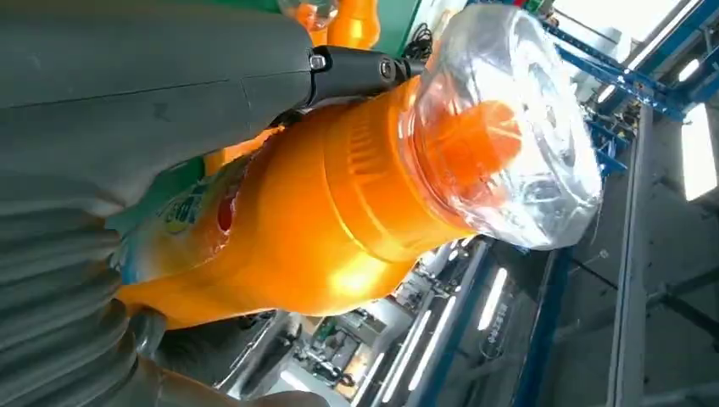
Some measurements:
Q: Depth of the spot at x=437, y=22 from the viewer?
A: The camera is separated from the spot at x=437, y=22 by 106 centimeters.
Q: What's the camera depth reading for the spot at x=608, y=164?
A: From where the picture was taken, the spot at x=608, y=164 is about 264 centimeters away.
Q: Distance from the spot at x=608, y=164 to the spot at x=437, y=22?
A: From the spot at x=437, y=22 to the spot at x=608, y=164 it is 224 centimeters.
